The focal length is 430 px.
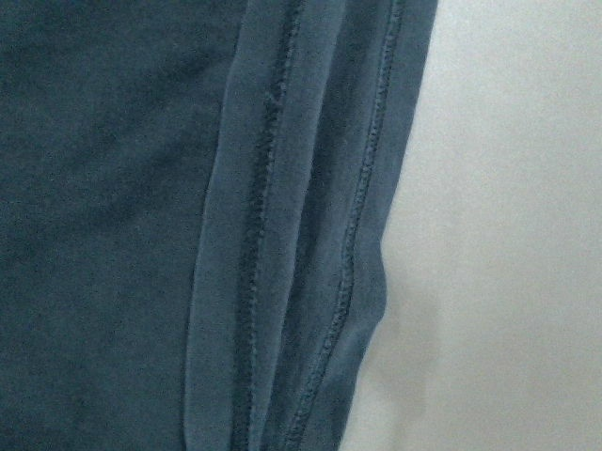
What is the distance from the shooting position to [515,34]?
0.181 meters

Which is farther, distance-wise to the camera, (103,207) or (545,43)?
(545,43)

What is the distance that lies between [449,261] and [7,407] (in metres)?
0.162

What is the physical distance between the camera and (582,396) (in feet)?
0.612

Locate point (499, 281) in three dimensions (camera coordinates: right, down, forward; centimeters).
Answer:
(8.1, 2.4, 17.8)

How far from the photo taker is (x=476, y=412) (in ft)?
0.576

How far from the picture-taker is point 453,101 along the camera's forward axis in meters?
0.175

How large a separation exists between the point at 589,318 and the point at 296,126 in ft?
0.496

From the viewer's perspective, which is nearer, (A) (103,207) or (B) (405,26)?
(A) (103,207)

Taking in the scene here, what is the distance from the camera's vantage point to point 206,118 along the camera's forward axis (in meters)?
0.148

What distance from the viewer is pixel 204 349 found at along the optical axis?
0.147m

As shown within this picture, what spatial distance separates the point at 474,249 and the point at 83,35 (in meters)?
0.162

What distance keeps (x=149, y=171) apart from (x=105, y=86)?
0.030 meters

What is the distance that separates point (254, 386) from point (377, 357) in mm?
49

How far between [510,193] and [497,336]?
2.34 inches

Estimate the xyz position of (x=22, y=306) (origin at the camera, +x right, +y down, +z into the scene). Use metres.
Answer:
(-0.088, 0.026, 0.136)

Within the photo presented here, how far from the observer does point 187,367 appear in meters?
0.146

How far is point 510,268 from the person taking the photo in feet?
0.589

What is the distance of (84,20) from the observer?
0.140 metres

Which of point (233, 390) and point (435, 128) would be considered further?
point (435, 128)

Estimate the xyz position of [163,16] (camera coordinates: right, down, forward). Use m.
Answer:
(-0.046, -0.070, 0.145)
